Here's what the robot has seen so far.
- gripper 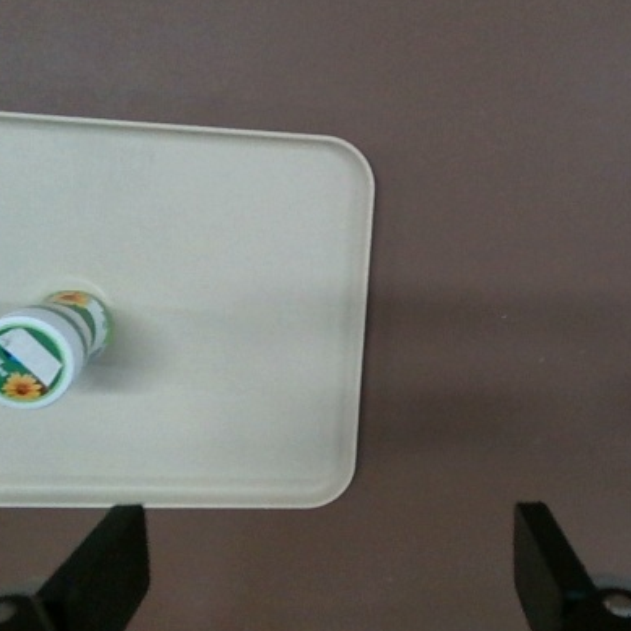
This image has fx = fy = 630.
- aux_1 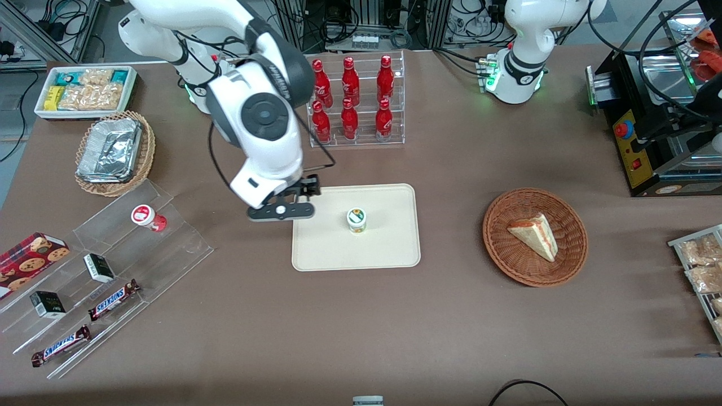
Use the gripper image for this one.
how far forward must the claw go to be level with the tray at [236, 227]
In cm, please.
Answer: 28.0 centimetres
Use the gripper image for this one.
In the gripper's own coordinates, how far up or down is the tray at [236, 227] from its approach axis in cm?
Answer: 6.2 centimetres up
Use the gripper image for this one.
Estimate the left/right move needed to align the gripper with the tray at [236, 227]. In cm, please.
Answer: 8.5 centimetres to the left
